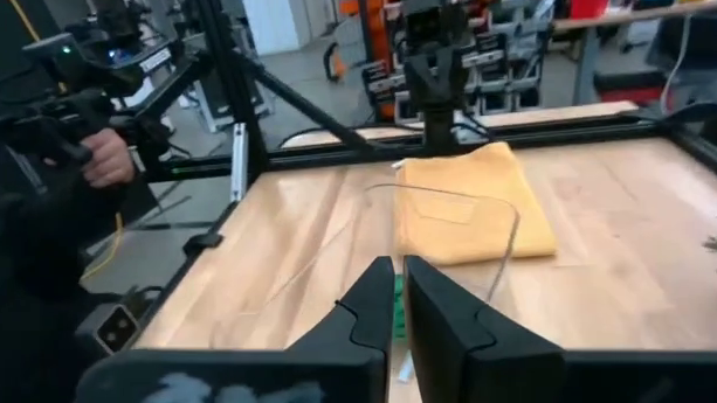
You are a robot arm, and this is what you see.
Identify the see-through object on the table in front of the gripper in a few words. A clear plastic container
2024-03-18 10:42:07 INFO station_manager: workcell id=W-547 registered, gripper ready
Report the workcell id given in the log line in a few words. W-547
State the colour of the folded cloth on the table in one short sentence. The folded cloth is yellow-orange.
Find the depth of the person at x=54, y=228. Maybe 0.709 m.
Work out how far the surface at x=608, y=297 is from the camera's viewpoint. Roughly 0.367 m.
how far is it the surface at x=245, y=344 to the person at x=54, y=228 Best guess: 0.562 m.
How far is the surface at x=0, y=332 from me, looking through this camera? The camera is 0.607 m from the surface at x=0, y=332.
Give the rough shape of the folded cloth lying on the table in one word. Square
